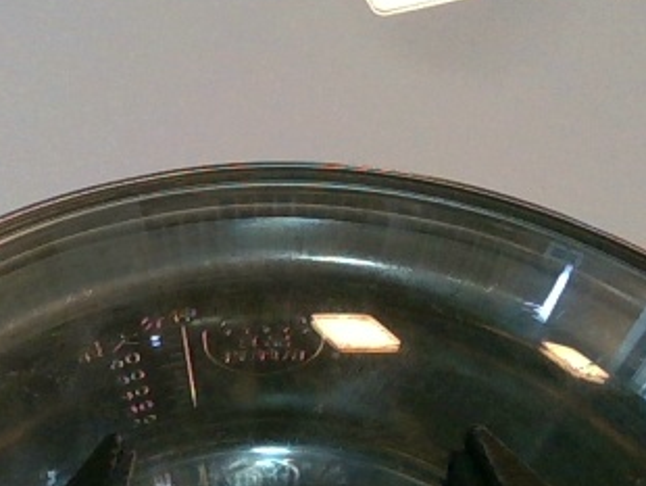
Q1. I want to know how far the surface at x=296, y=28 is from the surface at x=213, y=182. Measure in mm. No need to be exact. Answer in JSON.
A1. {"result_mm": 253}

Q2. Do you think the surface at x=534, y=297 or the surface at x=557, y=86 is closer to the camera? Answer in JSON.
A2. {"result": "surface at x=534, y=297"}

Q3. Camera distance of the surface at x=369, y=247 in mm? No need to be exact. Answer in JSON.
A3. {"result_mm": 183}

Q4. Which is at a greater distance from the camera, the surface at x=522, y=474 or the surface at x=296, y=28? Answer in JSON.
A4. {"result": "surface at x=296, y=28"}

Q5. How far from the camera would you say the surface at x=232, y=205 is in mm? No need to be exact. Answer in JSON.
A5. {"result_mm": 183}

